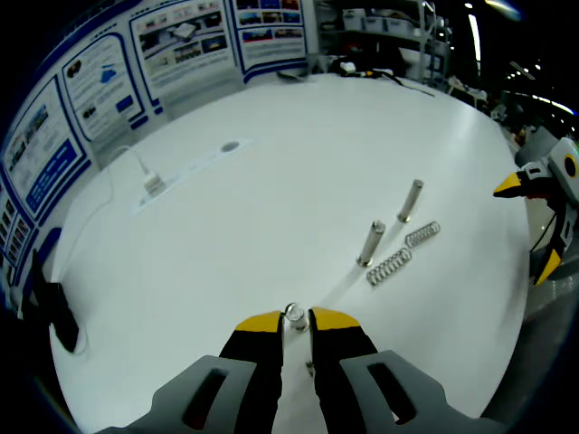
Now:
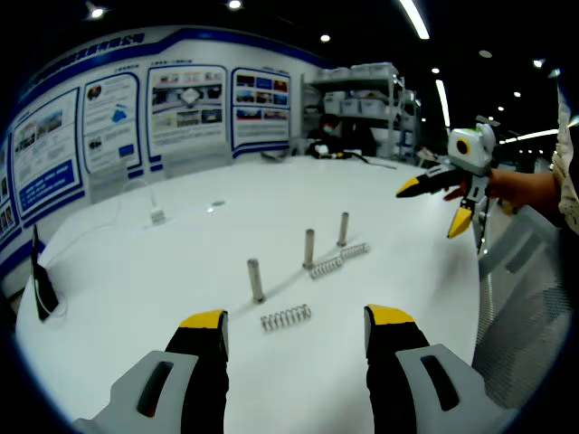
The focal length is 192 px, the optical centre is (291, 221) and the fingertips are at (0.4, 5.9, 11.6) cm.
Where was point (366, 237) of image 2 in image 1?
[430, 205]
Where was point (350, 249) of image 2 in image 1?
[417, 231]
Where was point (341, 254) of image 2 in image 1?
[406, 241]
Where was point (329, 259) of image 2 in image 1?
[393, 255]
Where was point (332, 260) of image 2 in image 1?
[396, 256]
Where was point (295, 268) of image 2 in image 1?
[347, 268]
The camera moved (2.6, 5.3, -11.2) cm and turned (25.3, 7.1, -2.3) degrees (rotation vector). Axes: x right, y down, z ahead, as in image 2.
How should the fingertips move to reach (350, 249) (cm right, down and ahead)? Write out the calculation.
Same point in image 1: (417, 231)
Lens distortion: large, but it has little effect on this depth
Without the rotation = (417, 231) rotated by (-25.3, -7.1, 2.3) degrees = (397, 325)
Parallax in y = 325 - 249 = 76 px
Pixels from centre = 325 - 221 = 104 px
Depth = (focal length * move down - pixels from centre * move ahead) / parallax = (192 * 5.3 - 104 * (-11.2)) / 76 = (1017.6 - (-1164.8)) / 76 = 2182.4 / 76 = 28.7 cm
Right of the camera ~ 9.1 cm
Down from the camera ~ 4.3 cm
From the fingertips = (right, down, depth) - fingertips = (9.1, 4.3, 28.7) - (0.4, 5.9, 11.6) = (8.7, -1.6, 17.1) cm
Between the fingers? no
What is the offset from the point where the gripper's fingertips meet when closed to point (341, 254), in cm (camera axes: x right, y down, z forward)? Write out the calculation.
Same point in image 1: (406, 241)
Lens distortion: large, but it has little effect on this depth
Without the rotation = (406, 241) rotated by (-25.3, -7.1, 2.3) degrees = (388, 337)
Parallax in y = 337 - 254 = 83 px
Pixels from centre = 337 - 221 = 116 px
Depth = (focal length * move down - pixels from centre * move ahead) / parallax = (192 * 5.3 - 116 * (-11.2)) / 83 = (1017.6 - (-1299.2)) / 83 = 2316.8 / 83 = 27.9 cm
Right of the camera ~ 7.5 cm
Down from the camera ~ 4.9 cm
From the fingertips = (right, down, depth) - fingertips = (7.5, 4.9, 27.9) - (0.4, 5.9, 11.6) = (7.1, -1.0, 16.3) cm
Between the fingers? no
